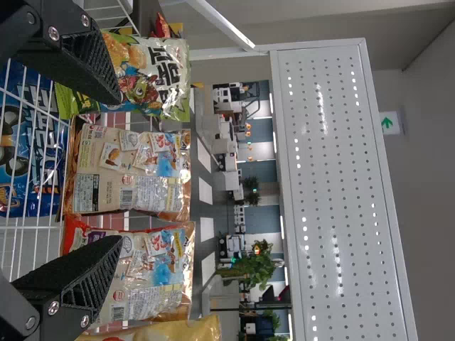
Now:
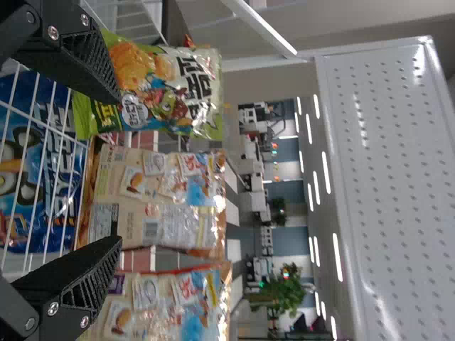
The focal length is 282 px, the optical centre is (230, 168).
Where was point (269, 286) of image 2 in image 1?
[241, 261]
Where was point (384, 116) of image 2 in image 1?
[323, 105]
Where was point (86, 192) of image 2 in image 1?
[69, 165]
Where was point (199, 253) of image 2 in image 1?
[168, 216]
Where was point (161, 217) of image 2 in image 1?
[135, 185]
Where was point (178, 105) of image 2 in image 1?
[149, 90]
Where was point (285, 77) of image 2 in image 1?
[257, 59]
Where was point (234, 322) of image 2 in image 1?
[206, 295]
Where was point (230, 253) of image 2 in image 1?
[203, 230]
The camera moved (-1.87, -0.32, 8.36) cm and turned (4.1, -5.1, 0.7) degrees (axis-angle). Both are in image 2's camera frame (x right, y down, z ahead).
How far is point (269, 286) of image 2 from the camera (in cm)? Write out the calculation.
Same point in image 1: (241, 261)
Lens distortion: small
Without the rotation = (241, 261) rotated by (-4.1, 5.1, -0.7) degrees = (268, 284)
Shift in y = 284 − 286 = -2 px, too small to triangulate
Depth by eye ≈ 718.0 cm
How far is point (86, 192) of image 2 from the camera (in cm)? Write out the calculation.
Same point in image 1: (69, 165)
Lens distortion: small
Without the rotation = (69, 165) rotated by (-4.1, 5.1, -0.7) degrees = (101, 187)
Shift in x = 101 − 86 = 15 px
Pixels from centre = 101 − 230 = -129 px
Depth = (focal length × move right − pixels from centre × move ahead) / shift = (282 × (-1.87) − (-129) × 8.36) / 15 = (-527.34 − (-1078.44)) / 15 = 551.1 / 15 = 36.7 cm
